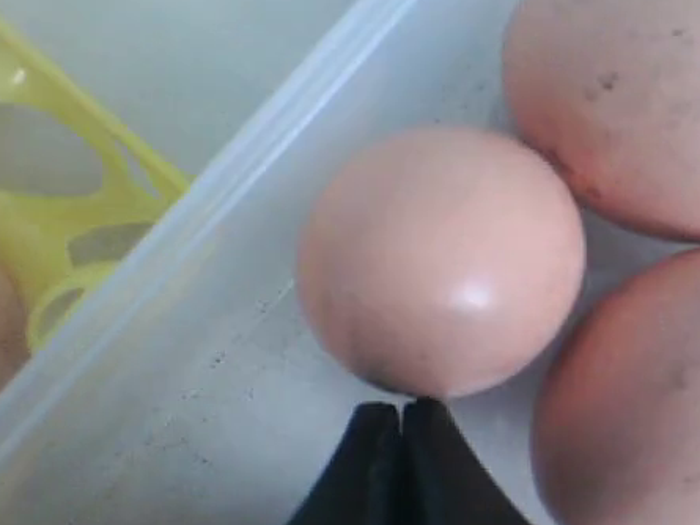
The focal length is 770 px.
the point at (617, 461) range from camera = 4 inches
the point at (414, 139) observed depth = 5 inches
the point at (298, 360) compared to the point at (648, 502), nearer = the point at (648, 502)
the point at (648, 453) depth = 4 inches
